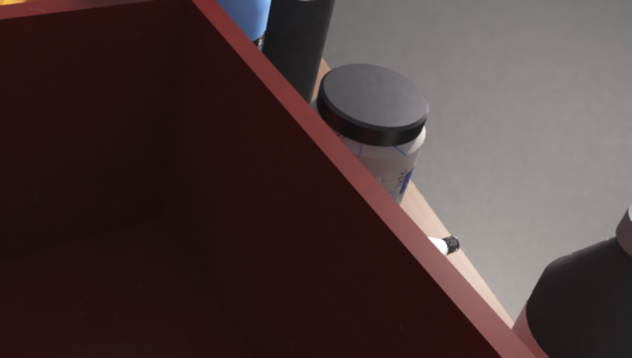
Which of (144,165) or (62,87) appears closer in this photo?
(62,87)

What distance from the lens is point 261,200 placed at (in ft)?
1.42

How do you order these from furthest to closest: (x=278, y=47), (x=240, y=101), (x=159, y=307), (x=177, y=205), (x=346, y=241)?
(x=278, y=47) → (x=177, y=205) → (x=159, y=307) → (x=240, y=101) → (x=346, y=241)

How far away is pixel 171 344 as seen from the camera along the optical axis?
0.48 meters

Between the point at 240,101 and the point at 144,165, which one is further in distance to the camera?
the point at 144,165

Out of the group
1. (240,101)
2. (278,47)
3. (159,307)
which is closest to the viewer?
(240,101)

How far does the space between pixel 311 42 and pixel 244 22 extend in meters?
0.12

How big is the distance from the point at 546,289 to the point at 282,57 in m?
0.29

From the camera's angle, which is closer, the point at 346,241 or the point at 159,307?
the point at 346,241

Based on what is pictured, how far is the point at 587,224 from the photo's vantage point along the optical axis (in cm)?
196.9

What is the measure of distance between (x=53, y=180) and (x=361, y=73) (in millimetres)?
195

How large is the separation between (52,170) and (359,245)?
0.21 metres

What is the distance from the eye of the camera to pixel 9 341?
461mm

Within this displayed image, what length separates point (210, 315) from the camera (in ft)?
1.65

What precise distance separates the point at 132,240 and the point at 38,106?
0.12 metres

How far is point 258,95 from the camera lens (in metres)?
0.41

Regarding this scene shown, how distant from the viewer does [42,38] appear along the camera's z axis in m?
0.42

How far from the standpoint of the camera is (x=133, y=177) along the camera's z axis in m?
0.52

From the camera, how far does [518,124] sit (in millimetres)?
2233

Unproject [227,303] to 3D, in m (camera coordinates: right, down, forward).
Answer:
(-0.053, 0.075, 0.500)

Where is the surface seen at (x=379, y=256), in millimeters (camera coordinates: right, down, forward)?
(27, 33, 353)

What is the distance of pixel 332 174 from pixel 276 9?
0.25 m

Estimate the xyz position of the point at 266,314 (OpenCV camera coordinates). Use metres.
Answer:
(-0.027, 0.074, 0.458)
